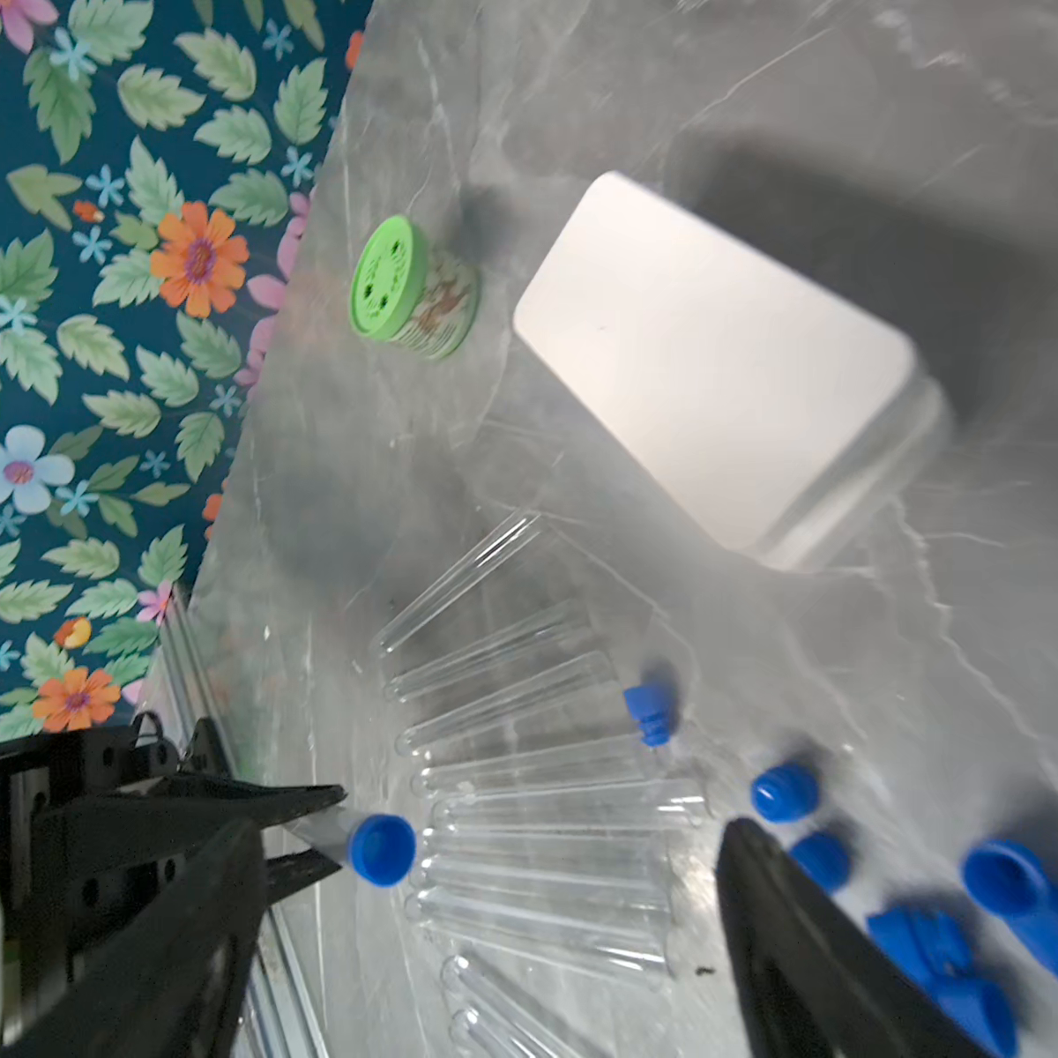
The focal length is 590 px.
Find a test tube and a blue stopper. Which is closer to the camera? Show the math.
Test tube: pixel (653, 802), depth ≈ 22.6 cm
Blue stopper: pixel (383, 839), depth ≈ 16.4 cm
Comparison: 16.4 < 22.6
Closer: blue stopper
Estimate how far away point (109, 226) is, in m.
0.571
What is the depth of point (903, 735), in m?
0.173
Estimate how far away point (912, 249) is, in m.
0.193
